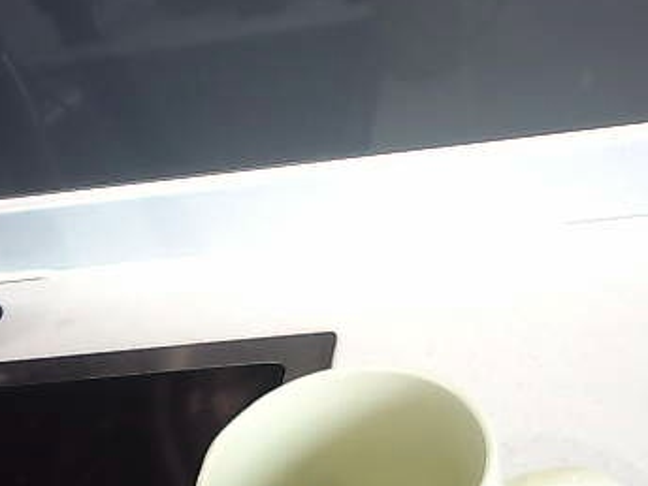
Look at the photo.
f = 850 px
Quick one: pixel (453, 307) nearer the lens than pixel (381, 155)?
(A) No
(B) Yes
B
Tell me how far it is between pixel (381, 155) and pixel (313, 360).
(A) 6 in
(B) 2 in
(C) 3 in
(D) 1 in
A
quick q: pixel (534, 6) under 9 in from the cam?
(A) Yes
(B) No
B
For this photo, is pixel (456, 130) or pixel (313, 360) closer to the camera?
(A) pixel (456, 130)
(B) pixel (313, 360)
B
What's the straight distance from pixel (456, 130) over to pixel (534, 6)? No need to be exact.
4 in
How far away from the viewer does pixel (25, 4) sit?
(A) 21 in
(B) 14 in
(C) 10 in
A
